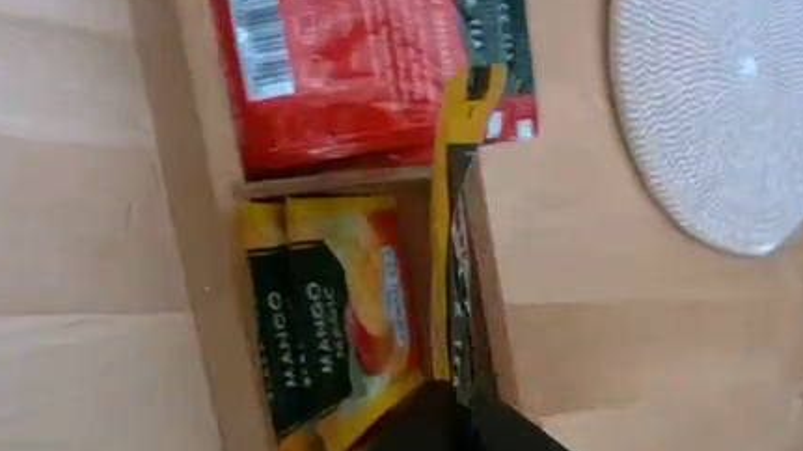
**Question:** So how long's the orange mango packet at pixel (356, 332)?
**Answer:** Around 5.7 cm long.

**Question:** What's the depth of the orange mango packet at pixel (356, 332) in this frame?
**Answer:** 15.1 cm from the camera.

